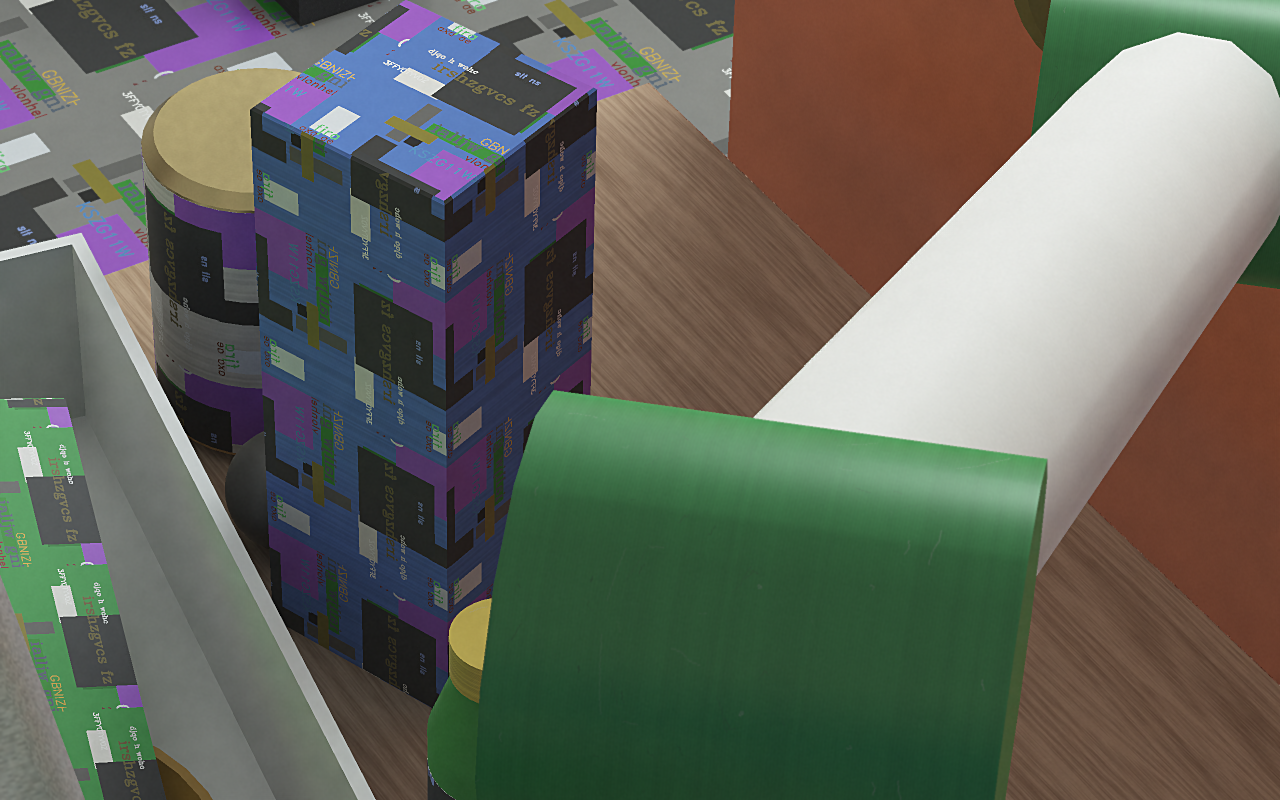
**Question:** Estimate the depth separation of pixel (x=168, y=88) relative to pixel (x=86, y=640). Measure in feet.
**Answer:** 6.0 feet

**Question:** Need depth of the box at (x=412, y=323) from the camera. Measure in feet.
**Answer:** 3.9 feet

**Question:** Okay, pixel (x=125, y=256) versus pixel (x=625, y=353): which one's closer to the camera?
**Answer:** pixel (x=625, y=353)

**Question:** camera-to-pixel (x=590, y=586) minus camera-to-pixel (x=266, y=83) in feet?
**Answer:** -2.7 feet

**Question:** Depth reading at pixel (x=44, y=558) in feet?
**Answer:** 4.1 feet

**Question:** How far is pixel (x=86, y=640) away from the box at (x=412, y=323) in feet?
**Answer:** 0.4 feet

